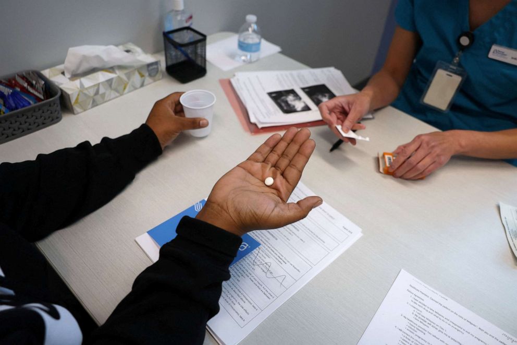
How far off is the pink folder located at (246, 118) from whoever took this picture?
About 78.7 cm
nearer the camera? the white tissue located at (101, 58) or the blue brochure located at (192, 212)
The blue brochure
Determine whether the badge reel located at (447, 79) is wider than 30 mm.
Yes
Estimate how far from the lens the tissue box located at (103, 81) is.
About 75.5 cm
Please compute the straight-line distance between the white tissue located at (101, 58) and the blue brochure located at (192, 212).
About 37.6 cm
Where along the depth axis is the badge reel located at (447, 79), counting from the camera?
About 80.6 cm
